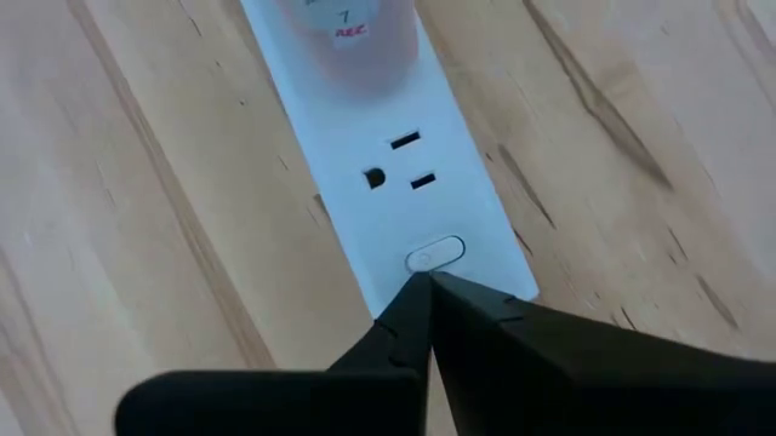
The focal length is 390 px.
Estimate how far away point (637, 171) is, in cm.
14.0
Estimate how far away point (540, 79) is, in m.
0.145
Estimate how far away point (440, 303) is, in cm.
8.8
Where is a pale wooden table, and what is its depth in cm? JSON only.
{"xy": [144, 218], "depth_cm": 14.8}
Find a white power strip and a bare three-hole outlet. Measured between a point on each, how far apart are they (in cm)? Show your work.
White power strip: at (363, 133), depth: about 10.5 cm
Bare three-hole outlet: at (397, 162), depth: about 10.4 cm
Offset across the image: about 1.2 cm
Depth offset = 10.5 - 10.4 = 0.1 cm
Total distance = sqrt(offset across the image^2 + depth offset^2) = sqrt(1.2^2 + 0.1^2) = 1.2 cm
